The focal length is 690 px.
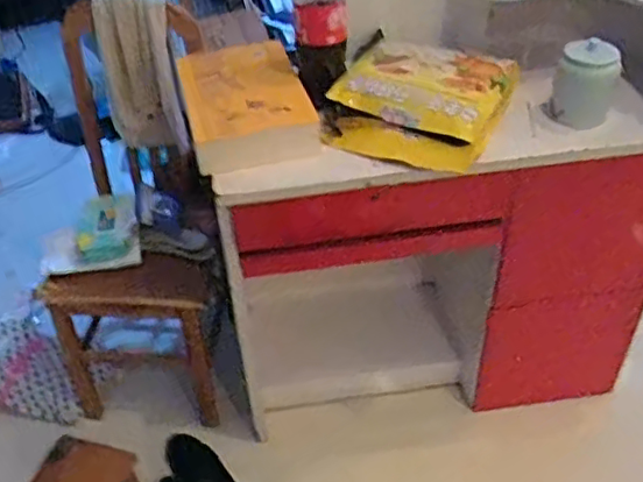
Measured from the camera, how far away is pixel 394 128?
51.29 inches

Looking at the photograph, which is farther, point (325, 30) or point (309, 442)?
point (309, 442)

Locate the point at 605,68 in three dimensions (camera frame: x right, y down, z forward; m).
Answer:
(0.526, -0.320, 1.304)

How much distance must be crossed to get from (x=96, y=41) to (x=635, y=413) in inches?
59.31

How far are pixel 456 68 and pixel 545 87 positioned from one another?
18.5 centimetres

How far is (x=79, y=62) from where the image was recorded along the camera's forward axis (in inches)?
65.62

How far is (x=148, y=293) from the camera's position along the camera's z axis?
65.68 inches

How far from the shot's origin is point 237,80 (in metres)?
1.38

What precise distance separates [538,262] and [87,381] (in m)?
1.19

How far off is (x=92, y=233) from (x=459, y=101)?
92.1 centimetres

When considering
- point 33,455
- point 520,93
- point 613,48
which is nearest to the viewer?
point 613,48

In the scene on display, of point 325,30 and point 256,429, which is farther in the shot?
point 256,429

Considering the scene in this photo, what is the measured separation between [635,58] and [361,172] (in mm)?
530

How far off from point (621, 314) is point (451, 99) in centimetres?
71.9

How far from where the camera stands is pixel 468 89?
1.29m

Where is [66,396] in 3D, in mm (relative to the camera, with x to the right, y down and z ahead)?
(-704, 430, 1862)

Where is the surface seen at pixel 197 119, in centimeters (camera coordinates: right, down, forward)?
(-23.9, -23.4, 132.1)

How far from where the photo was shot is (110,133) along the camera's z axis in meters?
1.75

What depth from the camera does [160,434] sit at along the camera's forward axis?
175.7 cm

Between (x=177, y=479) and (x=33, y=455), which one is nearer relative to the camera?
(x=177, y=479)

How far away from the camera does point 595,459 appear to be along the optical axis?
5.086 feet

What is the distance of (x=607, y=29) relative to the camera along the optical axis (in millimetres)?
1247

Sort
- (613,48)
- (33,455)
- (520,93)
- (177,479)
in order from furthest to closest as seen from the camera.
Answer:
(33,455)
(177,479)
(520,93)
(613,48)
